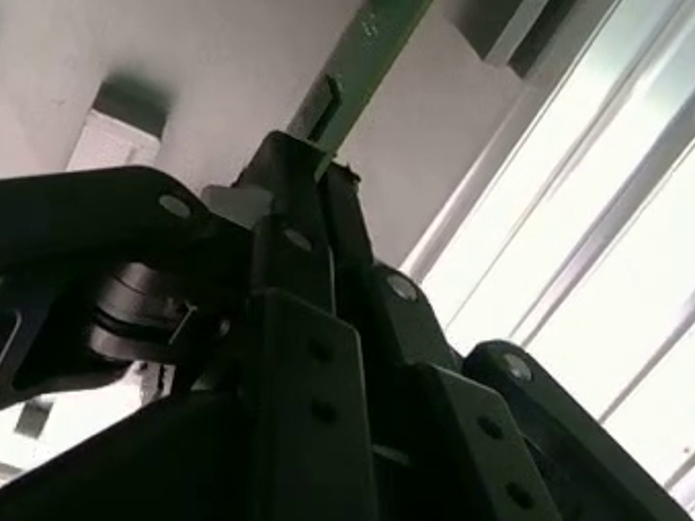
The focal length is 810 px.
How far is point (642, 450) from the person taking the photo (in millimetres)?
279

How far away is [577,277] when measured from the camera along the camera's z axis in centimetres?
23.8

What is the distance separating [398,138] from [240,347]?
0.379ft

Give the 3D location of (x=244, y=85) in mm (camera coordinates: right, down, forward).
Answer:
(-24, -41, 186)

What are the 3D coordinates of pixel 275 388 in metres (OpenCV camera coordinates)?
(-0.007, 0.013, 0.082)

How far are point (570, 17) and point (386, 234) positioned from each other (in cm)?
7.2

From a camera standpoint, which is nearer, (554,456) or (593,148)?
(554,456)

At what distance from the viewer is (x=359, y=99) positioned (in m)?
0.16

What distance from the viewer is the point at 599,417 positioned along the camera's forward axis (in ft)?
0.89

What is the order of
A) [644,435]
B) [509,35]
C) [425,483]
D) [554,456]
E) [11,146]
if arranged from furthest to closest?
1. [644,435]
2. [11,146]
3. [509,35]
4. [554,456]
5. [425,483]

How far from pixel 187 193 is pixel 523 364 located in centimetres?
5.6

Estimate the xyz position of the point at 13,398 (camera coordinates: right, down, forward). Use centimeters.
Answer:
(-4.1, 1.7, 9.5)

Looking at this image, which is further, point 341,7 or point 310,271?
point 341,7

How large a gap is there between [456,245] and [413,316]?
0.350 ft

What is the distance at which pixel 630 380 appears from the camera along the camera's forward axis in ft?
0.86

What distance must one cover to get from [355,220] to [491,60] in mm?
50

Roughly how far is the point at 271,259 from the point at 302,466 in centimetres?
4.3

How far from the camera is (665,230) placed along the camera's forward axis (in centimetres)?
23.2

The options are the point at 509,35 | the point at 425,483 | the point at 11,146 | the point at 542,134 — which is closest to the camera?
the point at 425,483

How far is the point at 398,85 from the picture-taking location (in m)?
0.19

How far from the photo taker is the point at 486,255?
23.1cm

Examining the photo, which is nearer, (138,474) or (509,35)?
(138,474)

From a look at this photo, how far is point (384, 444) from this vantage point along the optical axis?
10.5 centimetres
